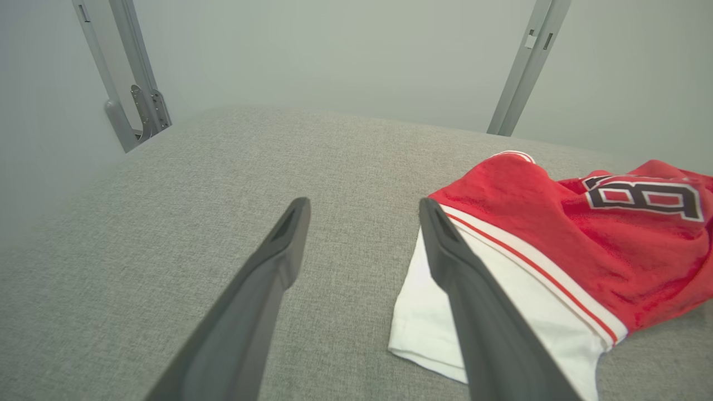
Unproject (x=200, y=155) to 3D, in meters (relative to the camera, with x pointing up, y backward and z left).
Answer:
(0.040, -0.295, 0.171)

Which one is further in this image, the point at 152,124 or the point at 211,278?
the point at 152,124

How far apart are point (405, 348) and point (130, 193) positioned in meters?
0.264

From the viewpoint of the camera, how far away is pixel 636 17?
51.8 centimetres

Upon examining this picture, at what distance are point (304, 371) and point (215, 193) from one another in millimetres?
170

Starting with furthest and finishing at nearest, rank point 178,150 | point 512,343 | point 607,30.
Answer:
1. point 607,30
2. point 178,150
3. point 512,343

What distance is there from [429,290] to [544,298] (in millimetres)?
80

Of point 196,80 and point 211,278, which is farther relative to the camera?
point 196,80

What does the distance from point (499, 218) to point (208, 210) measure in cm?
24.5

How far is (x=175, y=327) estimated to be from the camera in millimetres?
156

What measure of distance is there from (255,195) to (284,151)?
0.080 metres

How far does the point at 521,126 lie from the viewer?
0.701 metres

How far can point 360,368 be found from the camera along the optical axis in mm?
150

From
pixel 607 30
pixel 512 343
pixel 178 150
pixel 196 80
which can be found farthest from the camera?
pixel 196 80

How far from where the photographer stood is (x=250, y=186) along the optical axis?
256 mm

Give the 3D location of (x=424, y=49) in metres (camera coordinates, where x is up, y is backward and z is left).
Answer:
(0.322, -0.607, -0.155)

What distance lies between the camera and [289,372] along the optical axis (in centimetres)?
14.6

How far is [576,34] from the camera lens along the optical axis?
0.559 m

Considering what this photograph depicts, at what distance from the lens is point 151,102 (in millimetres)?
747

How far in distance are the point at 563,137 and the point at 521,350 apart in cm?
84.6

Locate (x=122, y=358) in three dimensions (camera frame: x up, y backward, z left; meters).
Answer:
(-0.092, -0.141, 0.128)

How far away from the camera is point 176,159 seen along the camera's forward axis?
0.287 m

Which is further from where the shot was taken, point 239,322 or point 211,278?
point 211,278
